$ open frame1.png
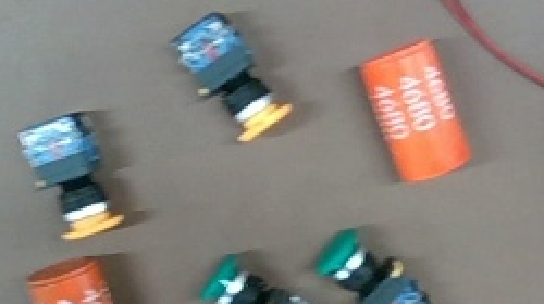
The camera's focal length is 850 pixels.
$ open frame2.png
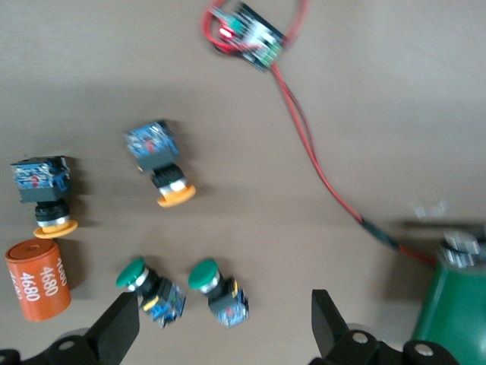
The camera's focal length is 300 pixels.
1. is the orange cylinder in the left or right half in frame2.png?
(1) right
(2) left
(2)
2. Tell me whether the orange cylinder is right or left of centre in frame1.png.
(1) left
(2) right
(2)
